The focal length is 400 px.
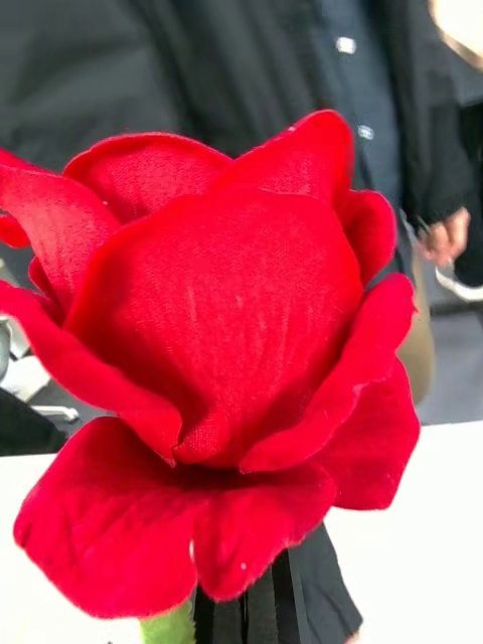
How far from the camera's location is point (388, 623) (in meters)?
0.355

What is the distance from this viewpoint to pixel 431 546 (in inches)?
15.30

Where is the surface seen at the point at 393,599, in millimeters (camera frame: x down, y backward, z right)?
(259, -367, 148)

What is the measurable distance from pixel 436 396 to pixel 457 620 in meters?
1.055

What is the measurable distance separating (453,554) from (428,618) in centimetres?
6.2

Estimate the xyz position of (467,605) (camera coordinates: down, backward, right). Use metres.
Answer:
(0.250, -0.347, 0.204)

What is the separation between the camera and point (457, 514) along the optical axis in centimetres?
40.1

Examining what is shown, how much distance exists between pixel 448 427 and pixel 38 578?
557 mm

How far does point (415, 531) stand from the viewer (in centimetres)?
40.3

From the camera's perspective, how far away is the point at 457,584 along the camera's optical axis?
360mm

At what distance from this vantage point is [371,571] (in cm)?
39.0

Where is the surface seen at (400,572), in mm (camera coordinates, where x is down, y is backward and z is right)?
(243, -382, 160)

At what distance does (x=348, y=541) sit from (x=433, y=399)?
39.90 inches

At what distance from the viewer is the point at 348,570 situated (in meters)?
0.398

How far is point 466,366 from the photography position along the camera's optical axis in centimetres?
133.7

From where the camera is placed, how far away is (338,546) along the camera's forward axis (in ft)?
1.368
